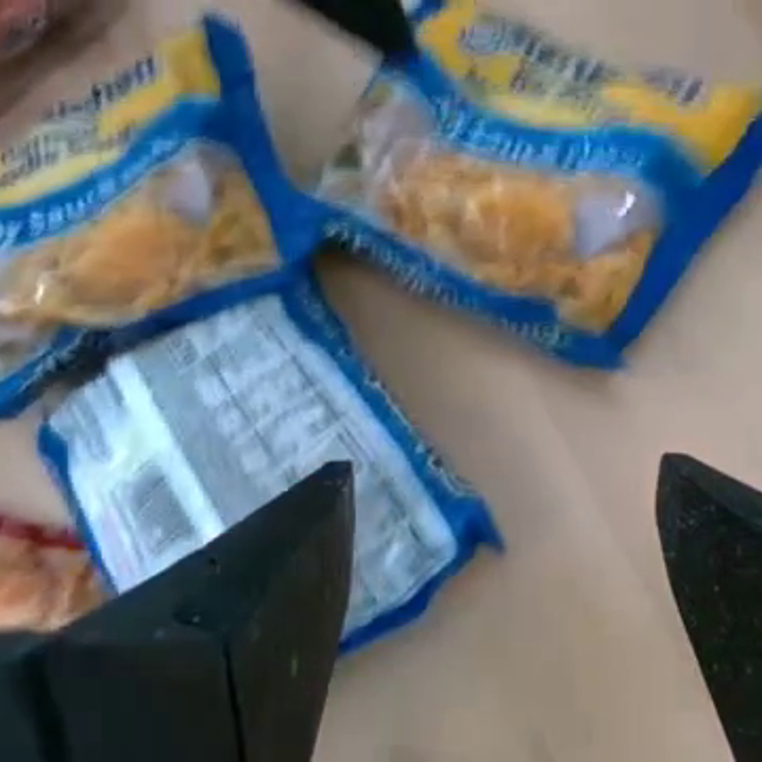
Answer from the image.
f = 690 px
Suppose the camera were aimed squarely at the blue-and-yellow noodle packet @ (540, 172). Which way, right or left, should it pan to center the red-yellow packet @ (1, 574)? Left.
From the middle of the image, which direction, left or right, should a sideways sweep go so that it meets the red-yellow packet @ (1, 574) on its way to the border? Left.
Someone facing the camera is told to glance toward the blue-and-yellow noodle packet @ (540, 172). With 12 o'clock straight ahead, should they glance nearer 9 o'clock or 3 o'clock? 9 o'clock.
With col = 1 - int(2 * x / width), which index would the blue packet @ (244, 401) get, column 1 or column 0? Column 1.
